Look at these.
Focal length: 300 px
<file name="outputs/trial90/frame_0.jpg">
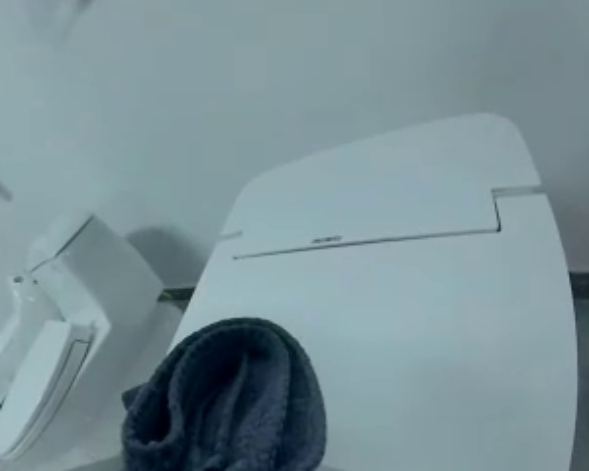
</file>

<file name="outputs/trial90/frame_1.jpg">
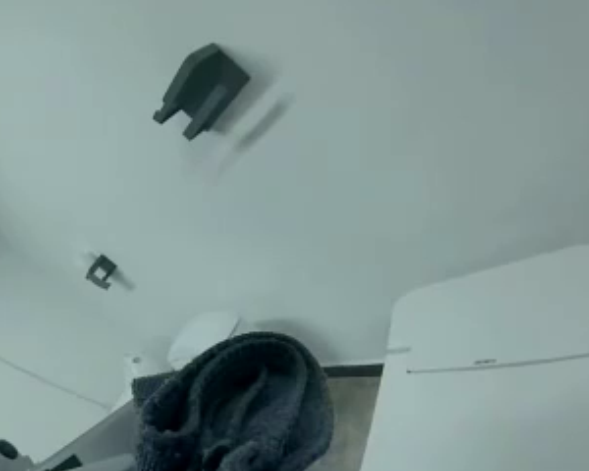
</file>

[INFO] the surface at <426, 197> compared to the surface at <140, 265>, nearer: the surface at <426, 197>
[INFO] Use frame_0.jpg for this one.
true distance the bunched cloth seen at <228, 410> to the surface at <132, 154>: 801 millimeters
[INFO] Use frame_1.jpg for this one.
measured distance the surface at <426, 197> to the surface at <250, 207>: 428 millimeters
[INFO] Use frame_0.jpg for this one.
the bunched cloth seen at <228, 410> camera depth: 79 millimeters
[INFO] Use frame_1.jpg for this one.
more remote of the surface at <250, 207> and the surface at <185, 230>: the surface at <185, 230>
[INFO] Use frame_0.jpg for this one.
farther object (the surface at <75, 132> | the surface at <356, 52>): the surface at <75, 132>
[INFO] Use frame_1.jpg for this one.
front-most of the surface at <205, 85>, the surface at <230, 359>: the surface at <230, 359>
